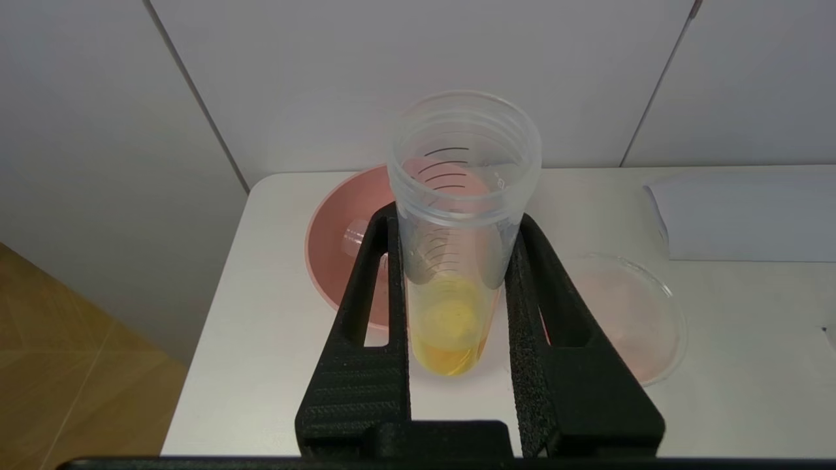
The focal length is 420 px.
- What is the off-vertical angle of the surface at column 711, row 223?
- Around 87°.
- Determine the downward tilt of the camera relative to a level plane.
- Around 55°.
